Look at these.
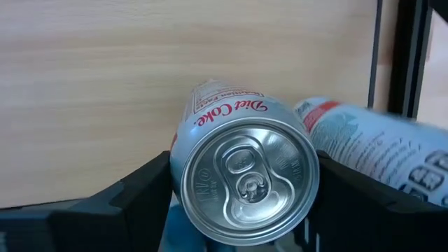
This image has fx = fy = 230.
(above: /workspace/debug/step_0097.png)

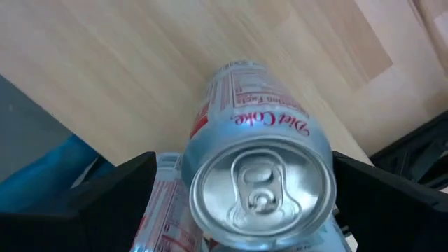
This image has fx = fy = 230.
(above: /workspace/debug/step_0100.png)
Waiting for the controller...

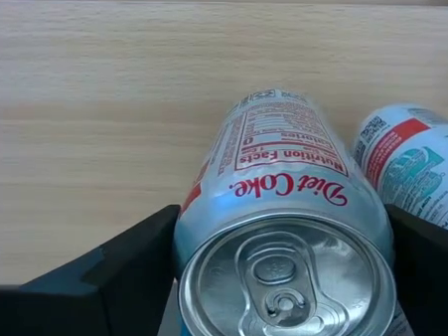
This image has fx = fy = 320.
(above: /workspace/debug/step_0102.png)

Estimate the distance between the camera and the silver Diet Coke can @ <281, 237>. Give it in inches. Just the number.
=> 3.0
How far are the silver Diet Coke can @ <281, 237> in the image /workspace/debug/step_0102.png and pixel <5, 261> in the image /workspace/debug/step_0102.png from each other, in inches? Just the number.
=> 10.0
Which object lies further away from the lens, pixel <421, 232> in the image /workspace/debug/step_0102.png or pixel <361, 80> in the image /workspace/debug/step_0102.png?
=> pixel <361, 80> in the image /workspace/debug/step_0102.png
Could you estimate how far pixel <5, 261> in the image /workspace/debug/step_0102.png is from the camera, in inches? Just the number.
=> 9.9
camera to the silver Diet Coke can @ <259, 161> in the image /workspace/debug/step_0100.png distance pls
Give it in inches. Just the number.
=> 3.3
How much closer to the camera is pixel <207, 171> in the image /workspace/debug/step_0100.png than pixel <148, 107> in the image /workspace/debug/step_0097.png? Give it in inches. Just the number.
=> 4.3
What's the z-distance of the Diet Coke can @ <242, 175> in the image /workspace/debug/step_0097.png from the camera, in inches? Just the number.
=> 3.3
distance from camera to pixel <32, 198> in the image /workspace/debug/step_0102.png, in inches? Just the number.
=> 9.0
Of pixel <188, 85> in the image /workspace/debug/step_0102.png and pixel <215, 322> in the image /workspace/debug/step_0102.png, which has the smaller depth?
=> pixel <215, 322> in the image /workspace/debug/step_0102.png
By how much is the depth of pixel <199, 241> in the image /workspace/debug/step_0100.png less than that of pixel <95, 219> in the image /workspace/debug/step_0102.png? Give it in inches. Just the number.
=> 3.1
